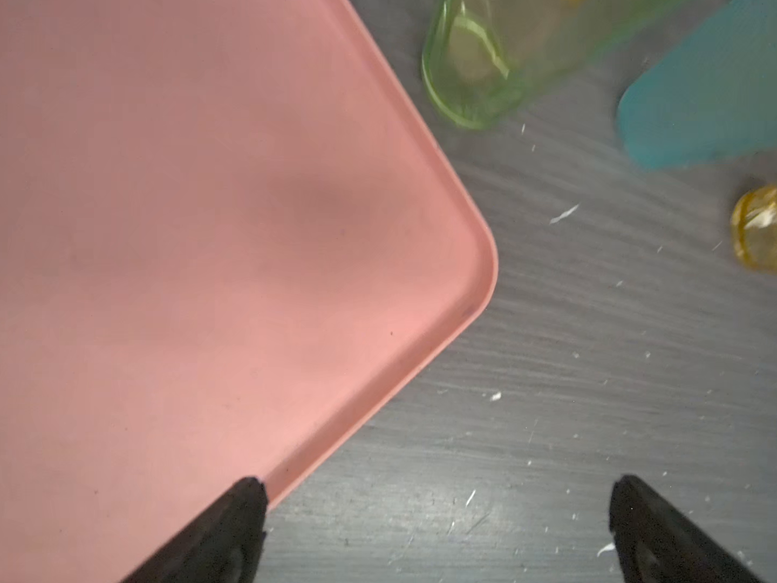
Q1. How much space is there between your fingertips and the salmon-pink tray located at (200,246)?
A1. 151 mm

